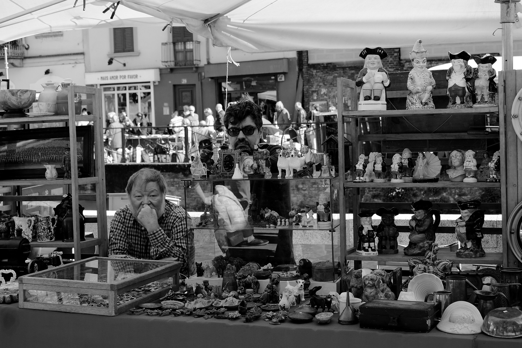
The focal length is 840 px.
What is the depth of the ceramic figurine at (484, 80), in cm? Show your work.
Endpoints: (485, 54), (485, 106)
True size ≈ 21.1 cm
Size in the image = 106 - 54 = 52 px
Depth = focal length × true size / size in the image = 840 × 21.1 / 52 = 340.8 cm
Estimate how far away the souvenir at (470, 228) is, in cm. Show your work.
Endpoints: (468, 201), (470, 257)
True size ≈ 24.2 cm
Size in the image = √((470 - 468)² + (257 - 201)²) = 56 px
Depth = focal length × true size / size in the image = 840 × 24.2 / 56 = 363.0 cm
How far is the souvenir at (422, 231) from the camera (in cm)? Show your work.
Endpoints: (427, 200), (417, 255)
True size ≈ 24.4 cm
Size in the image = √((427 - 417)² + (255 - 200)²) = 56 px
Depth = focal length × true size / size in the image = 840 × 24.4 / 56 = 366.0 cm
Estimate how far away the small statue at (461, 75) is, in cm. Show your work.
Endpoints: (459, 52), (459, 108)
True size ≈ 23.1 cm
Size in the image = 108 - 52 = 56 px
Depth = focal length × true size / size in the image = 840 × 23.1 / 56 = 346.5 cm
